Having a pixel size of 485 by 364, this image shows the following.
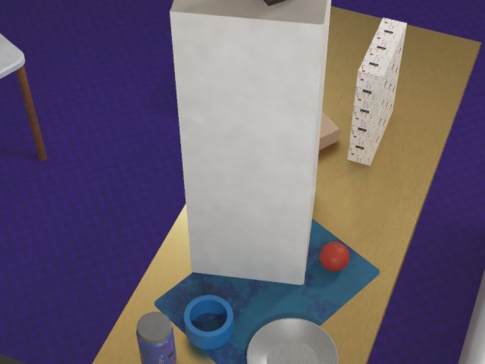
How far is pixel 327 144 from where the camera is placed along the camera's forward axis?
2.17 m

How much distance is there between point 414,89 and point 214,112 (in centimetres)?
90.2

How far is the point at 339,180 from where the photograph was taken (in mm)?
2100

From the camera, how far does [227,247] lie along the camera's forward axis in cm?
184.5

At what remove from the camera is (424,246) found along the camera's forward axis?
113.29 inches

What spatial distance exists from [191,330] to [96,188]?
1360 mm

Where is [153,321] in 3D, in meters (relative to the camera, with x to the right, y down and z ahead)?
(-0.169, 0.265, 1.700)

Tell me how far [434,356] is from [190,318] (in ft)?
3.48

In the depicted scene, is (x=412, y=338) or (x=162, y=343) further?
(x=412, y=338)

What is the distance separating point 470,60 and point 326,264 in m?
0.81

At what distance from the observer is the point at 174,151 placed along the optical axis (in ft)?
10.38

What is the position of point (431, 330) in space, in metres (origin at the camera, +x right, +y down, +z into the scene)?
(0.563, 0.441, 2.672)

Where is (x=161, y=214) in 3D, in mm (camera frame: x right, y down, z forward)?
(-270, 107, 2974)

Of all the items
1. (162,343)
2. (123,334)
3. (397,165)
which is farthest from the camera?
(397,165)

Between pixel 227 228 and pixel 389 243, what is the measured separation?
40.0cm

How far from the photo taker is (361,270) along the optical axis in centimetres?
193.0

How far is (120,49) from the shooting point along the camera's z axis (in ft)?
11.58

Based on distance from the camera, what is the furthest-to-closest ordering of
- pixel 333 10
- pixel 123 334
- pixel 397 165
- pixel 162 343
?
pixel 333 10, pixel 397 165, pixel 123 334, pixel 162 343

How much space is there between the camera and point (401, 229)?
6.574 feet

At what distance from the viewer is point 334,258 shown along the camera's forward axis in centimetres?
188.8

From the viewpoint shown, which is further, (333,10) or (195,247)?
(333,10)

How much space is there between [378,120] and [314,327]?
1.706ft

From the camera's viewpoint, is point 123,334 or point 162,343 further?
point 123,334
